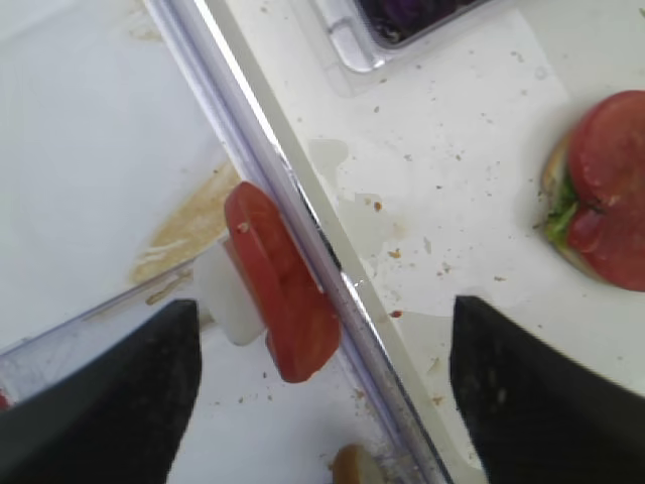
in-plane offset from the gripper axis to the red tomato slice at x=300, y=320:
0.010 m left and 0.044 m down.
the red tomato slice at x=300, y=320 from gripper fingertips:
0.087 m.
